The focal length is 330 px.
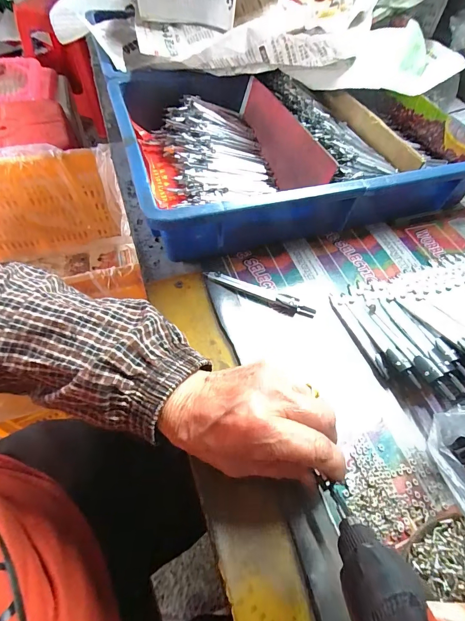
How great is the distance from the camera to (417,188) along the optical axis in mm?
350

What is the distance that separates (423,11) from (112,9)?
1.756 feet

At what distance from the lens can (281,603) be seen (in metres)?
0.203

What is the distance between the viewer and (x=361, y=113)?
41.1 cm

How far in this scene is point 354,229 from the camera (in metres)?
0.394

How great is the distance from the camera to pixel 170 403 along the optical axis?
22.0 cm

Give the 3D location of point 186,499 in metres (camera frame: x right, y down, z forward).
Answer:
(-0.057, 0.236, 0.425)

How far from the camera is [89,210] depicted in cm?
76.3

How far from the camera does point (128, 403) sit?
0.740ft

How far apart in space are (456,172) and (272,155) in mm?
219

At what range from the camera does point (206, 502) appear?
239mm

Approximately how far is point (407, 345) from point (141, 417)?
0.738 ft

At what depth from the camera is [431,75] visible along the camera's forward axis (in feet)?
1.430

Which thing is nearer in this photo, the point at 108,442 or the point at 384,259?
the point at 384,259

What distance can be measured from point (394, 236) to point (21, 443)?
491mm

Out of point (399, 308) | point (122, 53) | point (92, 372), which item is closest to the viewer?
point (92, 372)

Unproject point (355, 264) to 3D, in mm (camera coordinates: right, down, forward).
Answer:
(139, -52, 363)

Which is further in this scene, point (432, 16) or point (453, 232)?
point (432, 16)

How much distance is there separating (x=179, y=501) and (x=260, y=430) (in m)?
0.309

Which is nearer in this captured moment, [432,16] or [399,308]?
[399,308]

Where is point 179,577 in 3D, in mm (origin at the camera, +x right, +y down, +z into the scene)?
(-111, 570, 736)

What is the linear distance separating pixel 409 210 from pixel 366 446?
0.986 feet

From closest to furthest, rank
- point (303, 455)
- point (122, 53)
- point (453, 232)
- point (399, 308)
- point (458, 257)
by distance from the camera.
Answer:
point (303, 455) → point (399, 308) → point (458, 257) → point (453, 232) → point (122, 53)
